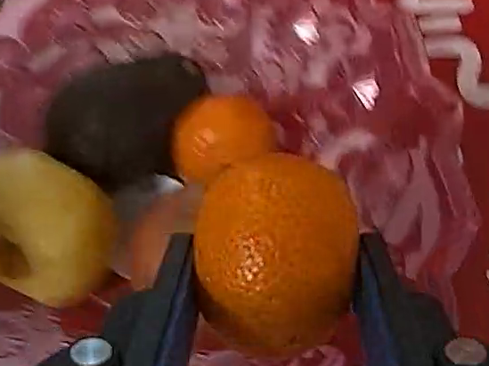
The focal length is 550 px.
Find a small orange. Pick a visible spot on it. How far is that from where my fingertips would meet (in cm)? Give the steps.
Where the fingertips would meet: pixel (280, 256), depth ≈ 12.9 cm
Small orange: pixel (221, 130), depth ≈ 22.4 cm
Forward = object depth - fingertip depth = 22.4 - 12.9 = 9.5 cm
Right of the fingertips ≈ -2.3 cm
Down from the fingertips ≈ -2.7 cm
Total distance = sqrt(forward^2 + right^2 + down^2) = sqrt(9.5^2 + (-2.3)^2 + (-2.7)^2) = 10.1 cm
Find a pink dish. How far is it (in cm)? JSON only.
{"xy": [281, 26], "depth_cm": 25.3}
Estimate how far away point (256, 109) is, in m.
0.232
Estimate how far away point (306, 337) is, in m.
0.108
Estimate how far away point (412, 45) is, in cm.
20.7
